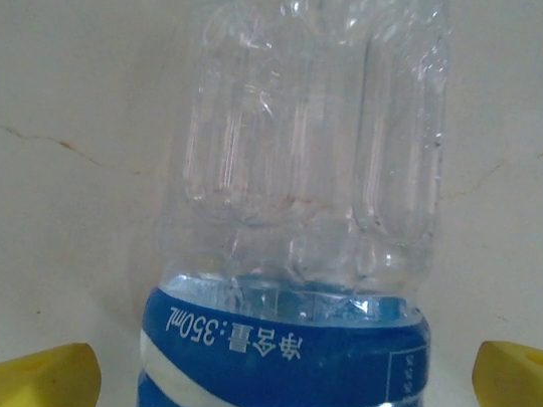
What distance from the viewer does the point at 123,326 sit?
4.72 inches

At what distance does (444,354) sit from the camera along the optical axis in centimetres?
12.8

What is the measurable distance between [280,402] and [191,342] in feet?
0.059

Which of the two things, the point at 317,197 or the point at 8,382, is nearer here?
the point at 8,382

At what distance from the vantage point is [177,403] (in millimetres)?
66

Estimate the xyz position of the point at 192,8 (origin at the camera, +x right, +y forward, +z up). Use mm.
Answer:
(-25, 128, 62)

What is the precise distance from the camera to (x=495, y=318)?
13.0 cm

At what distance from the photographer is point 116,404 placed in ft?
0.388

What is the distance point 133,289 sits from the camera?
12.1 cm

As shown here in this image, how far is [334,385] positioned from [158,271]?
74 mm

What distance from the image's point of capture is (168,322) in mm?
71

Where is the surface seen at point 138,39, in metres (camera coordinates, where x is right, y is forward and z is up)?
(-0.042, 0.126, 0.052)

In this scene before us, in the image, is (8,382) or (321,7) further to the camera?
(321,7)

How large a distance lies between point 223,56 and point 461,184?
89mm

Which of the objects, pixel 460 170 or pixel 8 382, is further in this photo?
pixel 460 170

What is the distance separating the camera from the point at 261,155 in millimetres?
127

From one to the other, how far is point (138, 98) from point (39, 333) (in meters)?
0.077

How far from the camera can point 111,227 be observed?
12.2cm

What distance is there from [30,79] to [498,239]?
0.159 metres

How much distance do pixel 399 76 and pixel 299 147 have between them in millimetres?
42

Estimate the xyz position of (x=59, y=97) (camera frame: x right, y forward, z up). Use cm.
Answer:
(-6.5, 12.3, 3.2)
